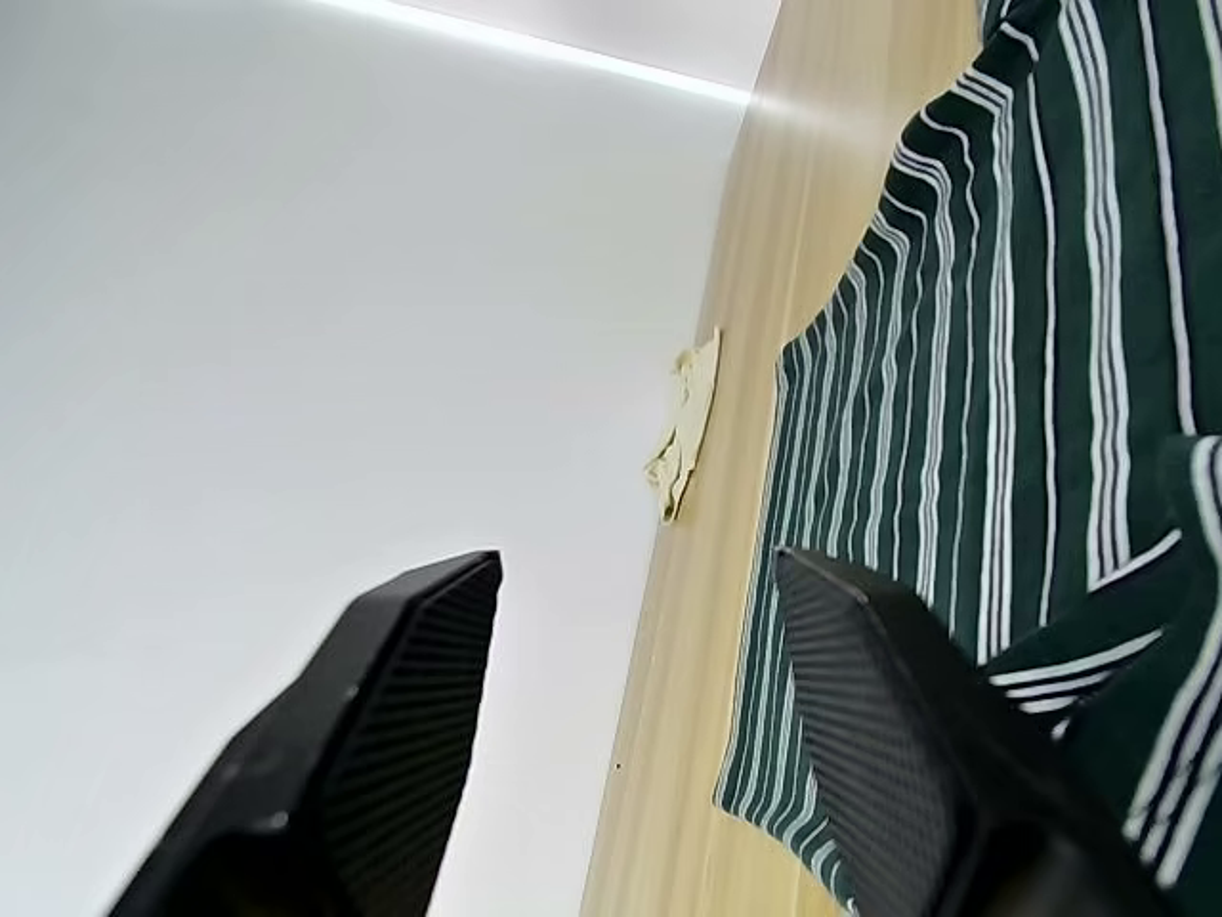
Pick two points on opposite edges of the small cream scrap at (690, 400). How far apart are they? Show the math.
Physical size ≈ 20.3 cm
Opposite edges: (660, 507), (708, 338)
Size in the image = √((708 - 660)² + (507 - 338)²) = 176 px
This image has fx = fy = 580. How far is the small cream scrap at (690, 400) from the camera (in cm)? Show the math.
Distance from the camera = focal length · physical size / size in the image = 580 · 20.3 / 176 = 66.9 cm
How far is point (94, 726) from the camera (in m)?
0.56
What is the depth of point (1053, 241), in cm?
15.7
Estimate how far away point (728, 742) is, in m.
0.35
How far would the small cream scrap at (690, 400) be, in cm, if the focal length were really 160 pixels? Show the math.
Distance from the camera = focal length · physical size / size in the image = 160 · 20.3 / 176 = 18.5 cm
